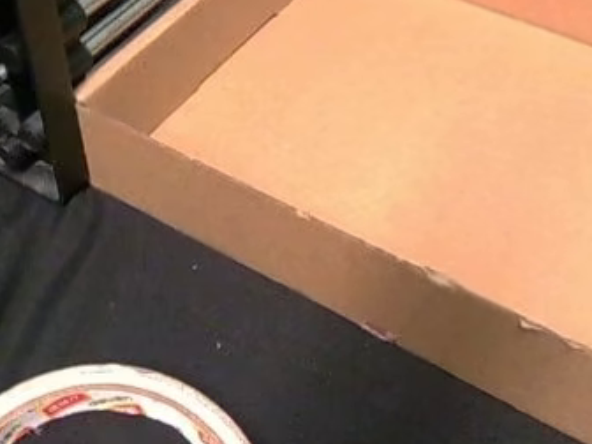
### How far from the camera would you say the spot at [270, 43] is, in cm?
The camera sees the spot at [270, 43] at a depth of 31.6 cm.

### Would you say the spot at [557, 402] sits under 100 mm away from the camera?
nope

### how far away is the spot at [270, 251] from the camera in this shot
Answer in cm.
The range from the camera to the spot at [270, 251] is 22.0 cm.

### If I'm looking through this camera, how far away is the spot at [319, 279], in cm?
The depth of the spot at [319, 279] is 21.7 cm.

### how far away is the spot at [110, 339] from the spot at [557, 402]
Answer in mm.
The spot at [557, 402] and the spot at [110, 339] sit about 132 mm from each other.

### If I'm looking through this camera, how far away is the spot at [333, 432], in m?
The z-distance from the camera to the spot at [333, 432] is 0.197 m.

